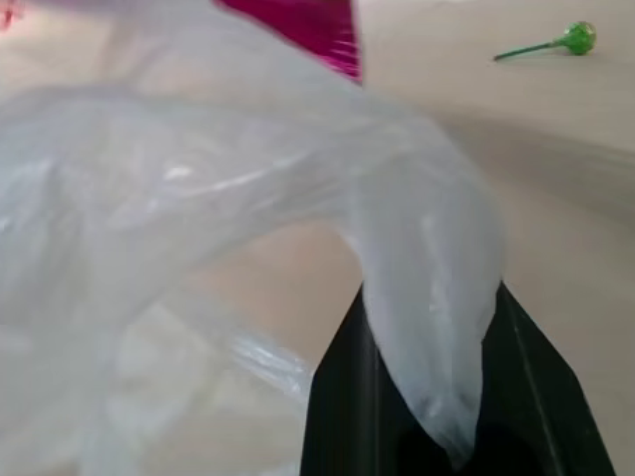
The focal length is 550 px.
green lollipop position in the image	(574, 37)
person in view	False.
